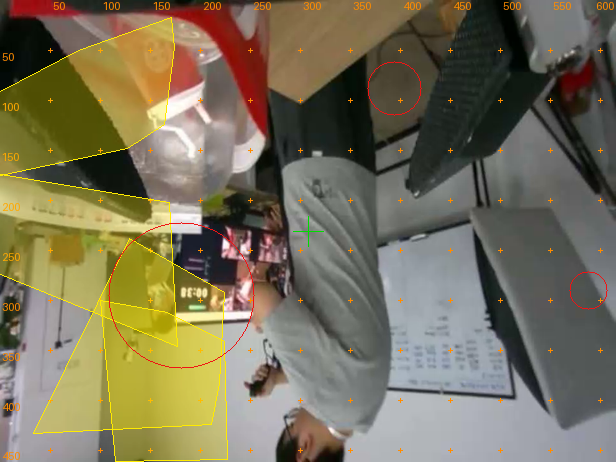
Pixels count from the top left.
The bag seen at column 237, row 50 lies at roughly 266 mm from the camera.
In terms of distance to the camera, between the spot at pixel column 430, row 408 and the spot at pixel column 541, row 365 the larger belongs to the spot at pixel column 430, row 408.
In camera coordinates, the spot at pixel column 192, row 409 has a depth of 4452 mm.
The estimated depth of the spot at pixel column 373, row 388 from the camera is 906 mm.
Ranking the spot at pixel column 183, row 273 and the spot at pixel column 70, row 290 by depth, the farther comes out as the spot at pixel column 70, row 290.
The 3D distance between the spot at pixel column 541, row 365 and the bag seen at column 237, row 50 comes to 1284 mm.
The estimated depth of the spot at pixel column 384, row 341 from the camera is 946 mm.
